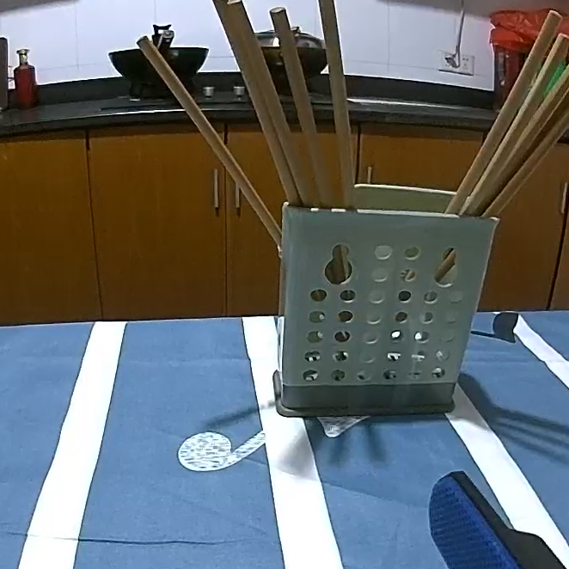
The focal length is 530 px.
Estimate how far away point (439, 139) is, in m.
1.404
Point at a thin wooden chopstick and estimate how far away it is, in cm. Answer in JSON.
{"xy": [520, 101], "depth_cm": 24.3}
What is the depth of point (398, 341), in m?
0.327
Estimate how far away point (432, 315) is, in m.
0.319
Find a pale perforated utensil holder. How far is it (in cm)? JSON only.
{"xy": [372, 331], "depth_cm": 32.4}
